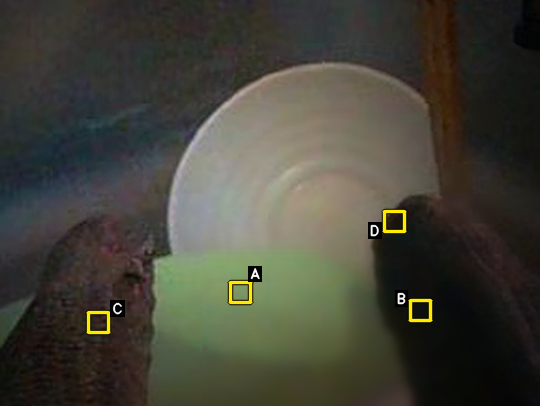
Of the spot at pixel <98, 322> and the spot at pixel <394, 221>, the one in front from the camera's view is the spot at pixel <98, 322>.
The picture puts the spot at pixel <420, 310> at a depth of 3.6 in.
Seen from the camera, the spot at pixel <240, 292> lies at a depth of 15.8 in.
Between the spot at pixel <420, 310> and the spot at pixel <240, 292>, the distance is 12.4 in.
